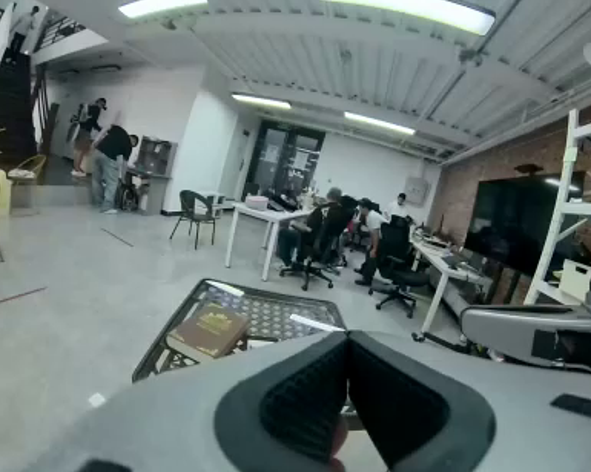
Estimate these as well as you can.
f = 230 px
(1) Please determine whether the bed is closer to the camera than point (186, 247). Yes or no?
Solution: Not visible
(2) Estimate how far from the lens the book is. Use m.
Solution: 0.63 m
